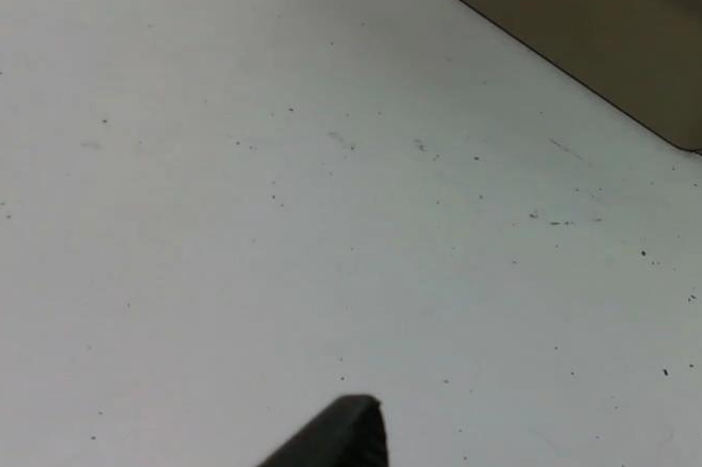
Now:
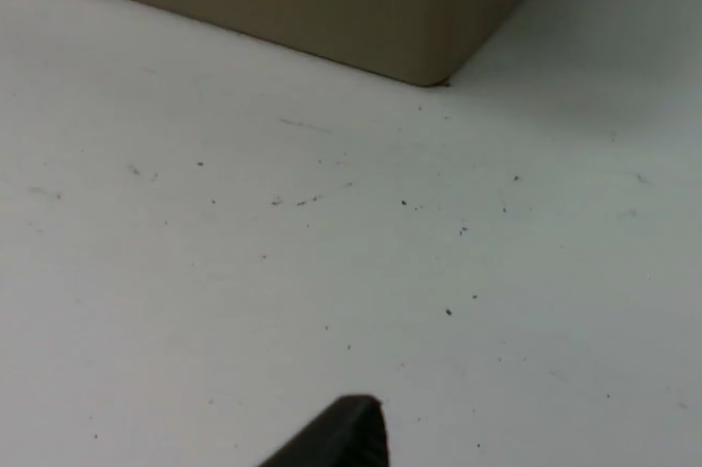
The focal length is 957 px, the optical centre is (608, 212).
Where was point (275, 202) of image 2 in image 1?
[531, 215]
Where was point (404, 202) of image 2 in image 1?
[644, 253]
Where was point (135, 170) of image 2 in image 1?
[419, 146]
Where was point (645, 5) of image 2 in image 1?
out of view
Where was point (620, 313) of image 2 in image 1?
out of view
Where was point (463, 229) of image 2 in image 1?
[692, 298]
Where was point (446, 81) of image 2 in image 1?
out of view
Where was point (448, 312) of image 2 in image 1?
[666, 373]
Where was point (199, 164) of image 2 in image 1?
[473, 158]
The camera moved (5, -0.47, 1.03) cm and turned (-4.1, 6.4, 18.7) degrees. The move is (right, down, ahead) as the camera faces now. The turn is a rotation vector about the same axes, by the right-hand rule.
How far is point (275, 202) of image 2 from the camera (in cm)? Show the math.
Match in image 1: (531, 215)
Lens distortion: small
Without the rotation = (531, 215) rotated by (4.1, -6.4, -18.7) degrees = (418, 190)
Parallax in x = 418 - 275 = 143 px
Pixels from centre = 418 - 608 = -190 px
Depth = (focal length × move right - pixels from centre × move ahead) / parallax = (957 × 5 - (-190) × 1.03) / 143 = (4785 - (-195.7)) / 143 = 4980.7 / 143 = 34.8 cm
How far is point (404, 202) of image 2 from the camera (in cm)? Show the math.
Match in image 1: (644, 253)
Lens distortion: small
Without the rotation = (644, 253) rotated by (4.1, -6.4, -18.7) degrees = (539, 189)
Parallax in x = 539 - 404 = 135 px
Pixels from centre = 539 - 608 = -69 px
Depth = (focal length × move right - pixels from centre × move ahead) / parallax = (957 × 5 - (-69) × 1.03) / 135 = (4785 - (-71.07)) / 135 = 4856.07 / 135 = 36.0 cm
